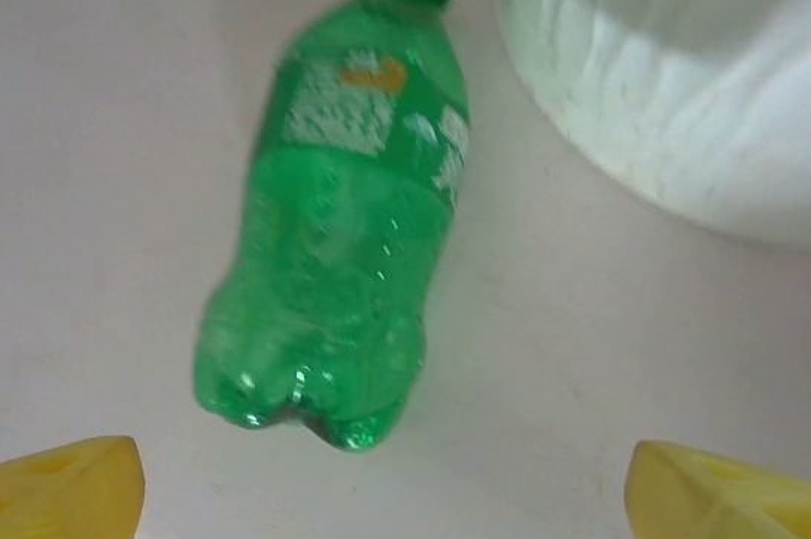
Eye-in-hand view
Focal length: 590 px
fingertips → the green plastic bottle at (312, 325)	5.1 centimetres
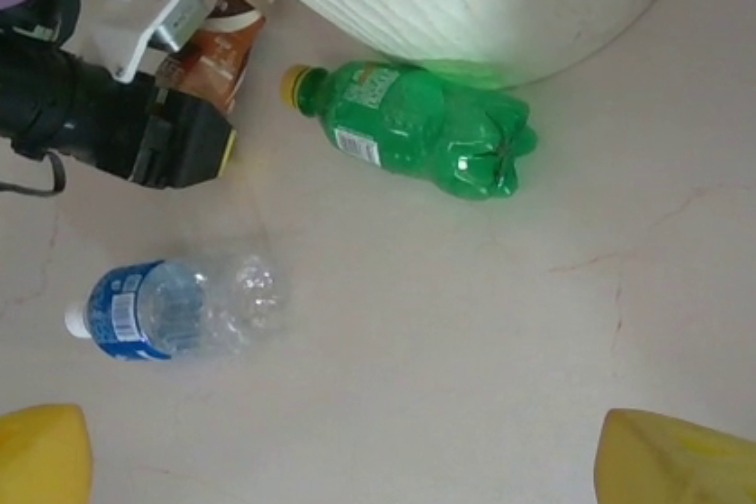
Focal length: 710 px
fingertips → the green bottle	28.9 centimetres
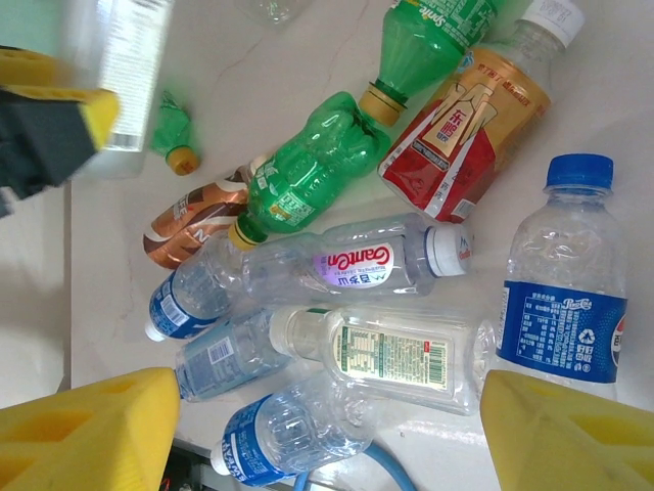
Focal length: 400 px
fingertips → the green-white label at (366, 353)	16.1 centimetres
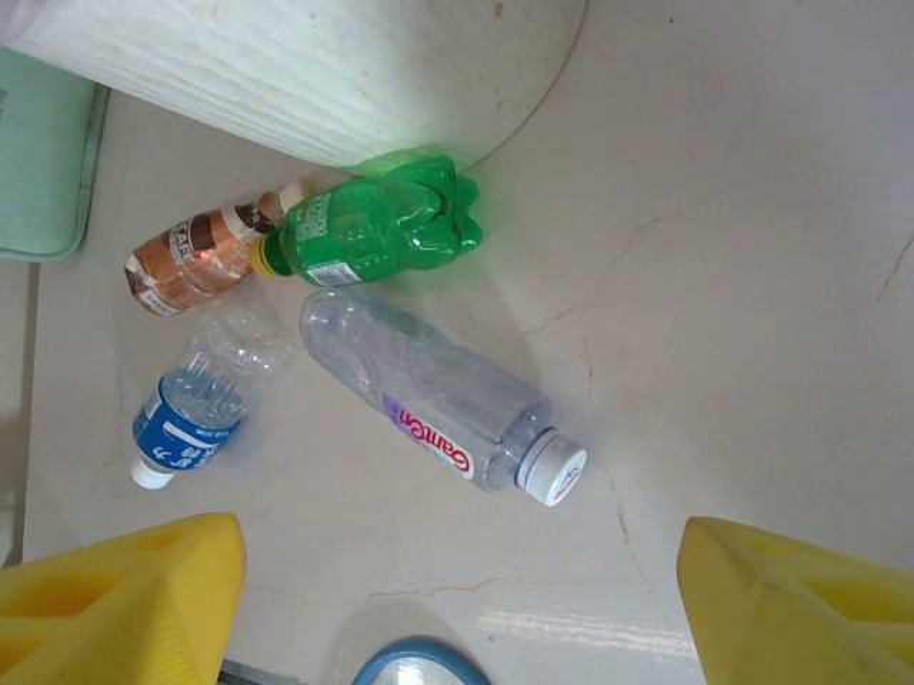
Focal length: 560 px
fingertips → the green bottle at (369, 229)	23.3 centimetres
